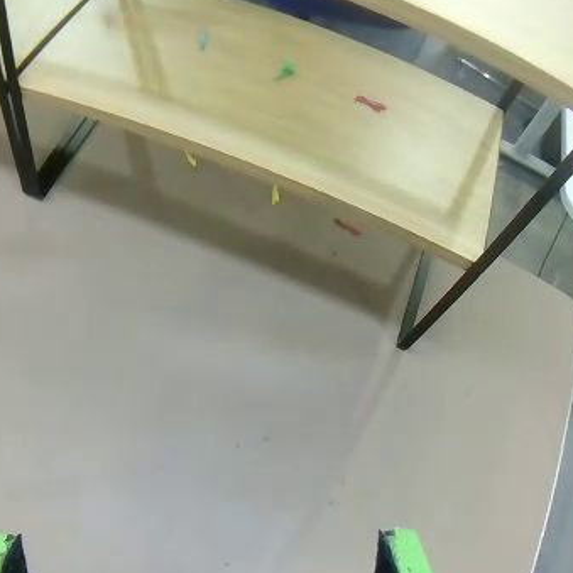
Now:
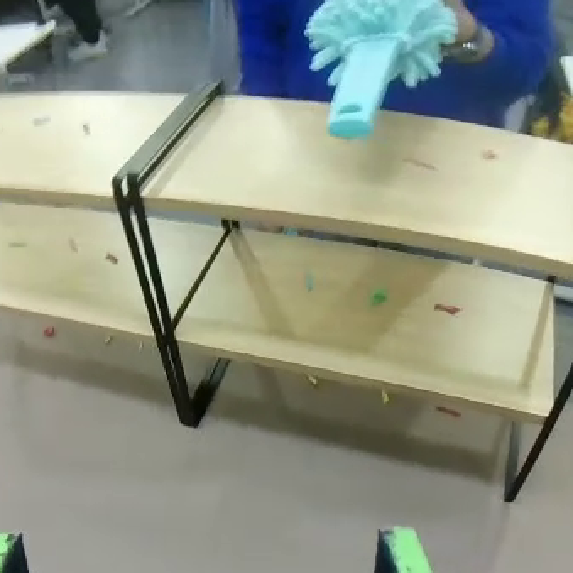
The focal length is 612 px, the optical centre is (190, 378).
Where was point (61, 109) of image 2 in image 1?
out of view
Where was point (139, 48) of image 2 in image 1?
out of view
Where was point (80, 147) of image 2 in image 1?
out of view
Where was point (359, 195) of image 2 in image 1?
out of view
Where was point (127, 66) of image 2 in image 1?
out of view
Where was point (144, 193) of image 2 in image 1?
out of view
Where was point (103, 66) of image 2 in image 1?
out of view
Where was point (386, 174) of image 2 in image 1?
out of view
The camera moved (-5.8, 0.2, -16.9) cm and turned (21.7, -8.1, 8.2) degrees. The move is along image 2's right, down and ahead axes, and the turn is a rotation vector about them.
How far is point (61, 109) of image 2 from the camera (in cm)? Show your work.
In image 1: out of view, so can't triangulate
Estimated depth ≈ 66.0 cm
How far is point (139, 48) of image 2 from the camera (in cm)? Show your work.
In image 1: out of view, so can't triangulate
Estimated depth ≈ 340.9 cm
